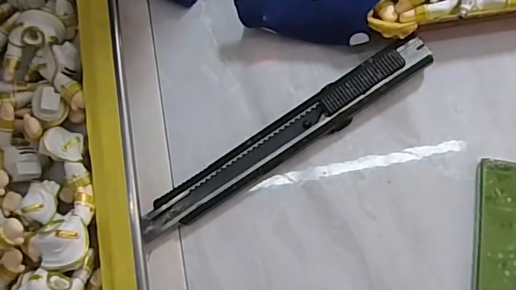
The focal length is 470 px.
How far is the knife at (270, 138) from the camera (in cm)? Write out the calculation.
Edge pixels: (142, 233), (424, 45)
Actual size across the view ≈ 13.5 cm
Size in the image = sqrt((424 - 142)^2 + (233 - 45)^2) = 339 px
Distance from the camera = focal length * actual size / size in the image = 470 * 13.5 / 339 = 18.7 cm
